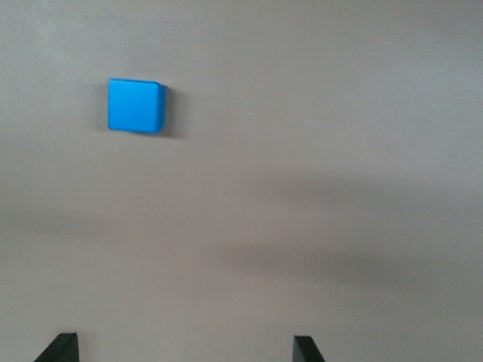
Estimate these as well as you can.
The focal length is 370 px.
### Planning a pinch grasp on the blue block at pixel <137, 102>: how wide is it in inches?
roughly 2.1 in

